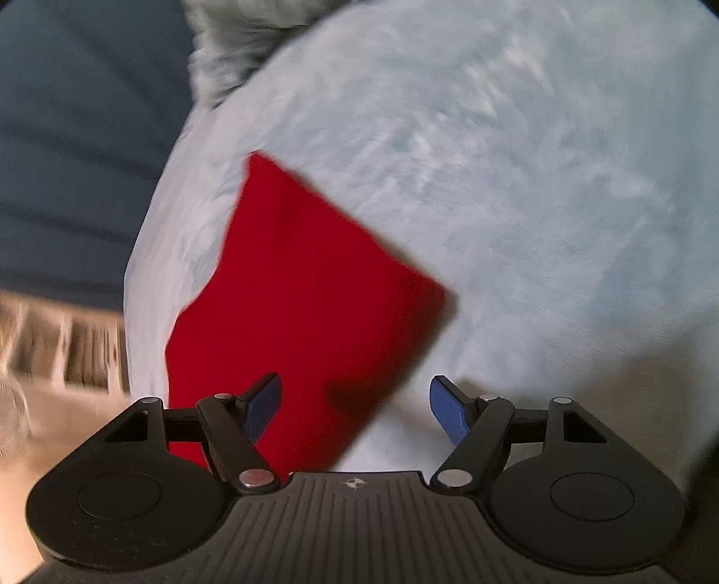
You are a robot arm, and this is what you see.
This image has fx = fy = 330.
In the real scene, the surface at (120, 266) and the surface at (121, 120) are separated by 24 inches, point to point.
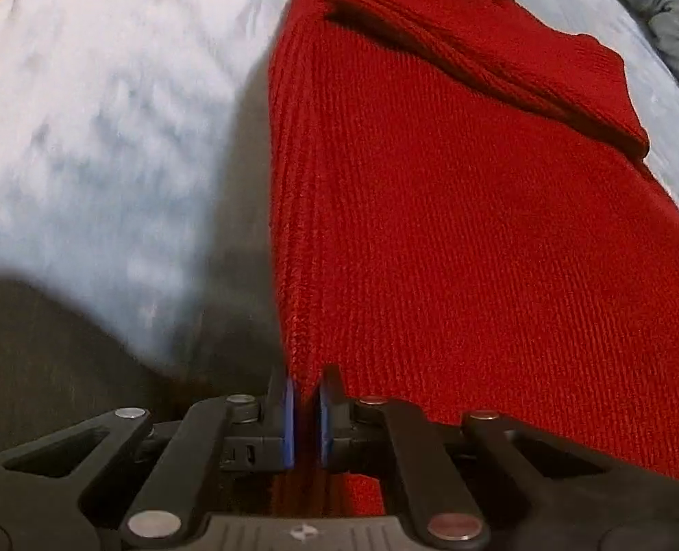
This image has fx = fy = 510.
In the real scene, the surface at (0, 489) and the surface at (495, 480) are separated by 3 inches, point to point.
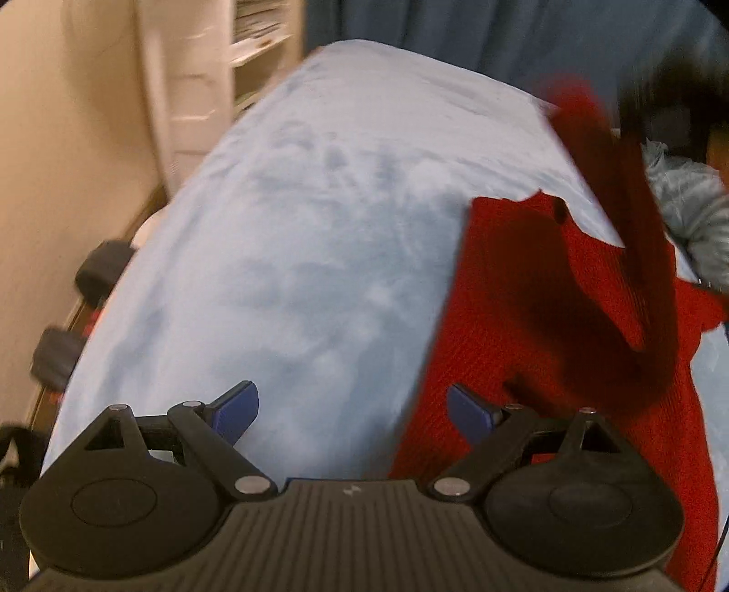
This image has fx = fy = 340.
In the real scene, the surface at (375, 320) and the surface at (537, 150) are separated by 24 inches, point to point.
